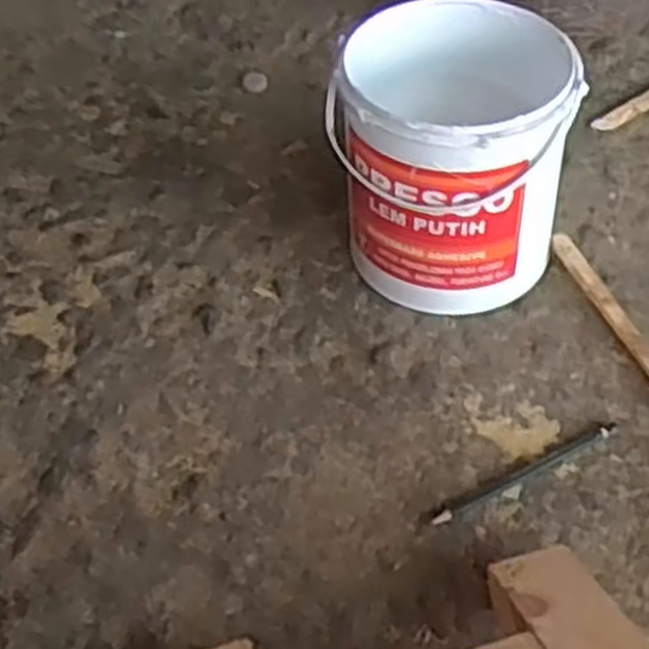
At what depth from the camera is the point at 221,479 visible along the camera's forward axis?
70.1 cm

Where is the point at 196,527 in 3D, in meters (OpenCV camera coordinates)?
(-0.087, 0.139, 0.677)

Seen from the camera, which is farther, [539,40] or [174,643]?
[539,40]

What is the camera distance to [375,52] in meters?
0.731

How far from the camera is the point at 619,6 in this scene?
0.966 meters

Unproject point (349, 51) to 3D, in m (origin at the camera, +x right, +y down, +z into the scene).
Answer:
(0.019, -0.209, 0.723)

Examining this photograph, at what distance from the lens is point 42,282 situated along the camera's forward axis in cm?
83.6

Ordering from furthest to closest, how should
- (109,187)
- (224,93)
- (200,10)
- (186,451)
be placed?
(200,10)
(224,93)
(109,187)
(186,451)

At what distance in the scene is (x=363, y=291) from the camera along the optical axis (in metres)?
0.823

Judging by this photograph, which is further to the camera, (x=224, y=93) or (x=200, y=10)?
(x=200, y=10)

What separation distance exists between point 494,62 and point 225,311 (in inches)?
12.06

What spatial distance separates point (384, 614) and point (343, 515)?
7.7 cm

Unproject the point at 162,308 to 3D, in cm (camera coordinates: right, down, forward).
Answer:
(-13.5, -1.4, 80.9)

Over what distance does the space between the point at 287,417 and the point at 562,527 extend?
21.4 centimetres

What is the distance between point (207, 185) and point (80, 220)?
0.122m

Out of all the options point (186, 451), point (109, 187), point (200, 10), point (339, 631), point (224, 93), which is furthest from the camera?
point (200, 10)

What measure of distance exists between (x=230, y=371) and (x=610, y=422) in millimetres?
293

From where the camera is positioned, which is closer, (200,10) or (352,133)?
(352,133)

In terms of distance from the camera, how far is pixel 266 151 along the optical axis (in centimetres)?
95.8

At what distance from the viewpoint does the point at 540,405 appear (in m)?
0.728

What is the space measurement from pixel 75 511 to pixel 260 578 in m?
0.139

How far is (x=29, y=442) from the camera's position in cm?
72.3

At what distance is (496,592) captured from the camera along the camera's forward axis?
0.613 metres
